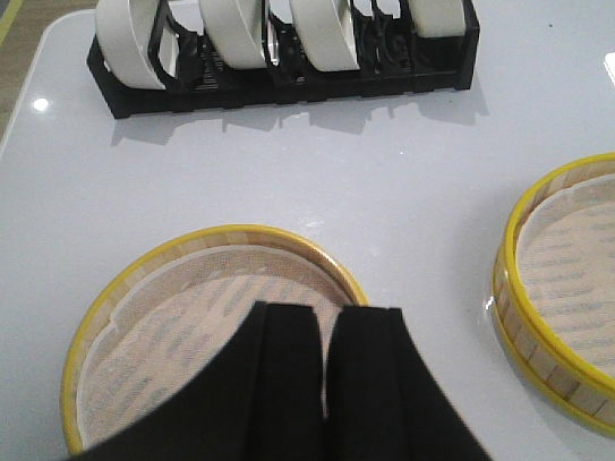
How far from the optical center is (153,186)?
0.574 meters

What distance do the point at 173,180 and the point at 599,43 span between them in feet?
1.666

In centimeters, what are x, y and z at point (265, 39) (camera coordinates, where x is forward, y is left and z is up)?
(60.2, 4.5, 20.8)

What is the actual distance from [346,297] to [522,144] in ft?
0.887

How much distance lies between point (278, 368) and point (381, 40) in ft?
1.970

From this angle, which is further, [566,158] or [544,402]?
[566,158]

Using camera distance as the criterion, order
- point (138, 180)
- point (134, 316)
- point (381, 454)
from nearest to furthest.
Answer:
point (381, 454), point (134, 316), point (138, 180)

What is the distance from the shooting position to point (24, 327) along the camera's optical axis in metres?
0.494

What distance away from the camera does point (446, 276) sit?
0.478 meters

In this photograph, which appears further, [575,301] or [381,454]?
[575,301]

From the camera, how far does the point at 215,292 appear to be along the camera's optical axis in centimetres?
46.7

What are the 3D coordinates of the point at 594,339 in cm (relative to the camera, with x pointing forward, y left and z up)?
(40.0, -20.8, -7.9)

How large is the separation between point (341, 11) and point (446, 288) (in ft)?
1.006

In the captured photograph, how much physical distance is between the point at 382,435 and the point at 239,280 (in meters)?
0.399

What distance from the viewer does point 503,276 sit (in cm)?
41.6

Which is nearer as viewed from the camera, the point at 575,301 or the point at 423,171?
the point at 575,301

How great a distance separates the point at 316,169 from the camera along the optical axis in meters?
0.567

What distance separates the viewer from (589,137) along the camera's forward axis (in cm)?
55.3

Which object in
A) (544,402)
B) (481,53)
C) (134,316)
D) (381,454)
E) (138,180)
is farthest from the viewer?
(481,53)

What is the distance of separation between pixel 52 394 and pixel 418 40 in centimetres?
49.6

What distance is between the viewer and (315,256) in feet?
1.433

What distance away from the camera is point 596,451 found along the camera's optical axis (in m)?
0.385

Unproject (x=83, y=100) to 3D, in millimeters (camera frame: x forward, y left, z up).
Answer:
(662, 262, 153)
